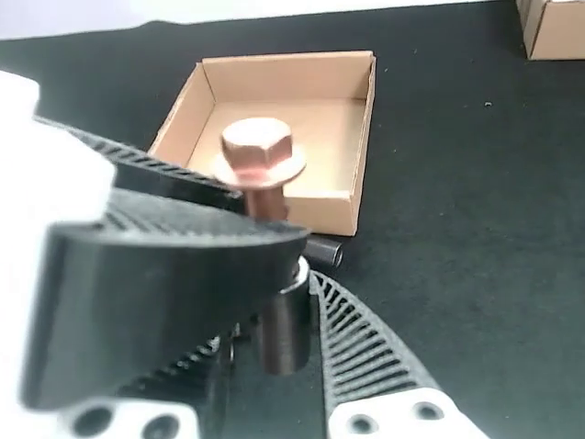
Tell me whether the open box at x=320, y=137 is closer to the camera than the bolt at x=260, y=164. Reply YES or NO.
NO
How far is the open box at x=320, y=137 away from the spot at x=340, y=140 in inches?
0.7 in
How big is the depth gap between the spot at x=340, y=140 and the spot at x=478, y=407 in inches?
5.5 in
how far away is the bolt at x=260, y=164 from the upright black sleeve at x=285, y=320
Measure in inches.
2.0 in
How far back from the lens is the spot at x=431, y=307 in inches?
10.0 in
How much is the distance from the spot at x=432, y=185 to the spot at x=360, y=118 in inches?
3.9 in
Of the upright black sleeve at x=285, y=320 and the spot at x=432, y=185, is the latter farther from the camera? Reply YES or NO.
YES
